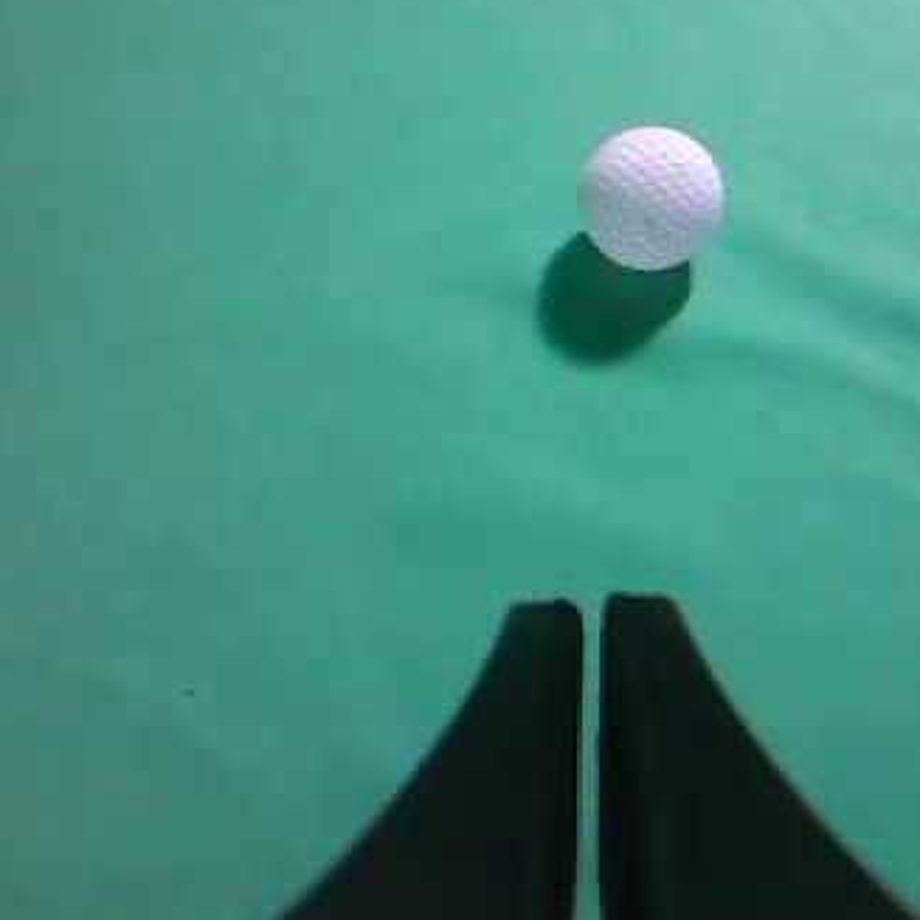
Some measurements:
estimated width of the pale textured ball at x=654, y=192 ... 3.8 centimetres
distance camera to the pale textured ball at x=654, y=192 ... 36.4 centimetres
